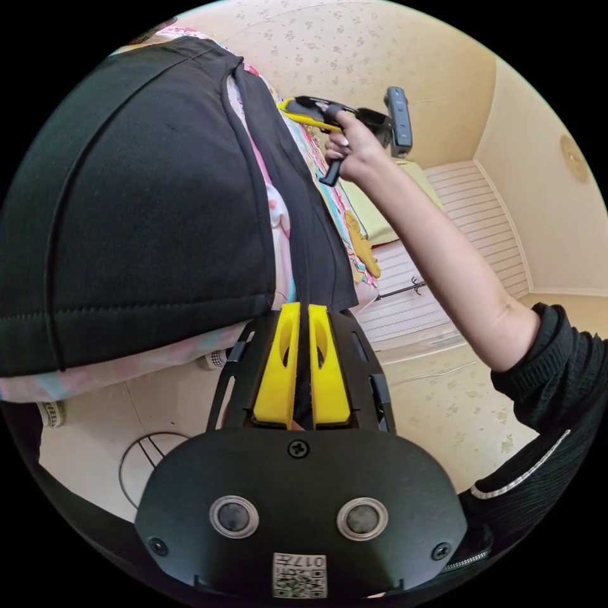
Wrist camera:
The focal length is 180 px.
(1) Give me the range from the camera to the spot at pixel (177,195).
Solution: Depth: 7.3 cm.
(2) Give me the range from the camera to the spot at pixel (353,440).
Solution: Depth: 4.7 cm.
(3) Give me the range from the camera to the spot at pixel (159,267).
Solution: Depth: 6.9 cm.
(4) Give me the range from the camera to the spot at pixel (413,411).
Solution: Depth: 83.4 cm.
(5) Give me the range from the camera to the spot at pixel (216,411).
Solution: Depth: 6.2 cm.
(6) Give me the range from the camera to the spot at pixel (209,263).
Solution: Depth: 9.6 cm.
